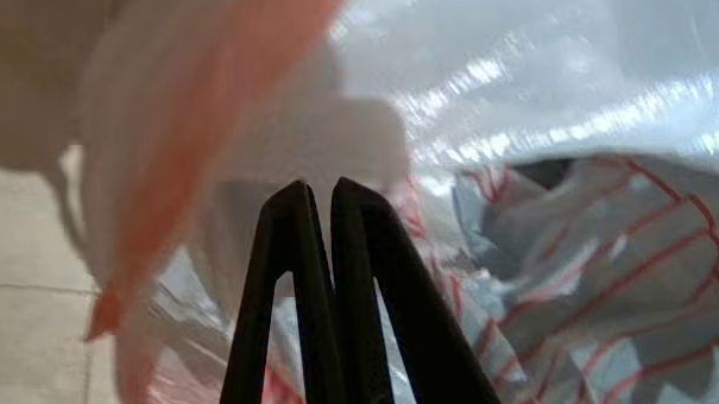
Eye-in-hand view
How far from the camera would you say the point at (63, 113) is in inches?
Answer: About 17.6 inches.
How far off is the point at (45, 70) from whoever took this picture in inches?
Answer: About 17.3 inches.
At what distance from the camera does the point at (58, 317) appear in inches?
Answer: About 19.1 inches.
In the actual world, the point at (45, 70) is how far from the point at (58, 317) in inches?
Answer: About 6.3 inches.
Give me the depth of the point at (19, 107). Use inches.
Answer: About 17.4 inches.
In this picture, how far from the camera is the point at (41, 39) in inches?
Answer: About 17.0 inches.
